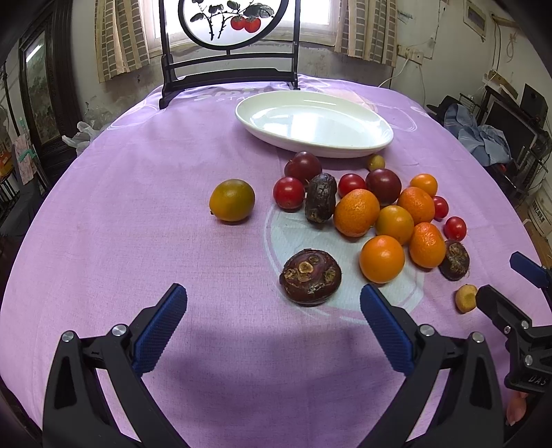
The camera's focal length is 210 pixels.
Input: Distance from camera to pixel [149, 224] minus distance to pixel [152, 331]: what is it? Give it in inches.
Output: 4.8
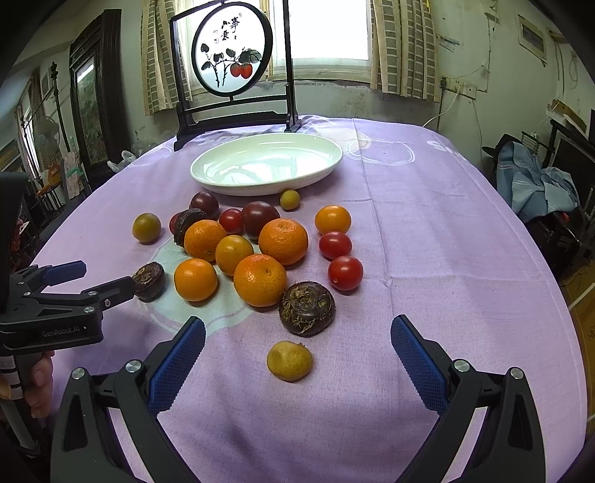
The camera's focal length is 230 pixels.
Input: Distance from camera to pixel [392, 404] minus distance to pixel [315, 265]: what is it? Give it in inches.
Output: -3.7
